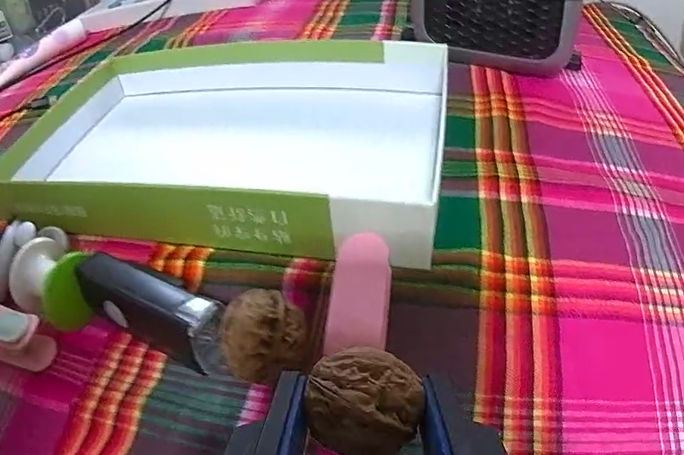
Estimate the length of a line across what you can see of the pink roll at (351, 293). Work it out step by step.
Real size ~ 2.0 cm
Edges: (330, 292), (389, 297)
Apparent size = sqrt((389 - 330)**2 + (297 - 292)**2) = 59 px
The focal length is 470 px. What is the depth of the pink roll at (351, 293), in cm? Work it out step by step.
Depth = focal length * real size / apparent size = 470 * 2.0 / 59 = 15.9 cm
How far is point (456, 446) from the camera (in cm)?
8.7
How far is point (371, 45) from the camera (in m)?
0.258
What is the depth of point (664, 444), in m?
0.127
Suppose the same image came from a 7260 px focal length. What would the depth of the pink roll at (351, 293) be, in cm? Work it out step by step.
Depth = focal length * real size / apparent size = 7260 * 2.0 / 59 = 246.1 cm
